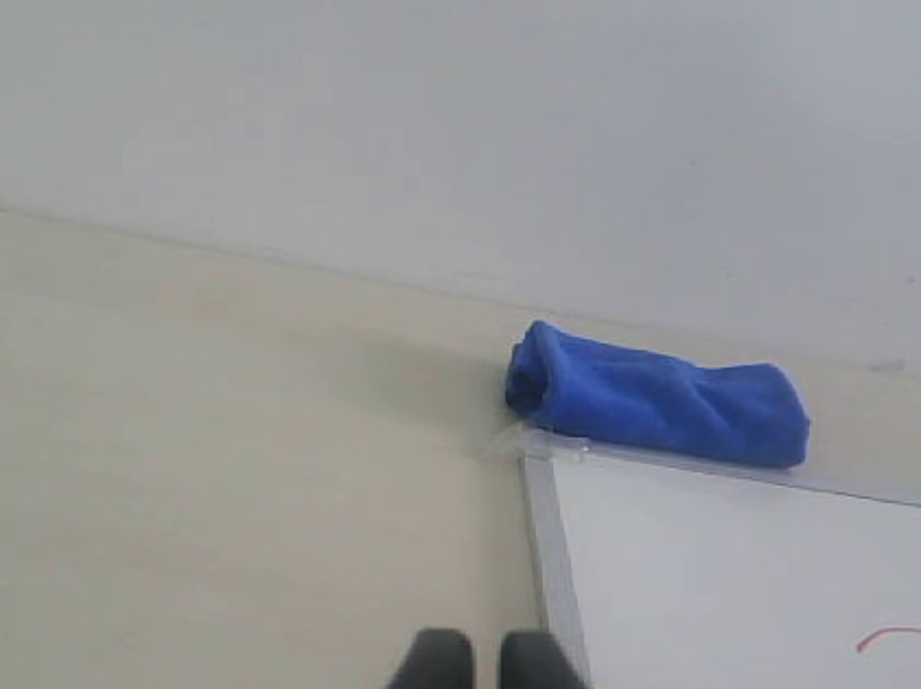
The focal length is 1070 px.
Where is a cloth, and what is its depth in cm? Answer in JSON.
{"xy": [659, 394], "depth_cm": 56.3}
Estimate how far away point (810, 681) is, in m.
0.43
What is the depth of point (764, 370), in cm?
59.5
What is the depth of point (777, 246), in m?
0.66
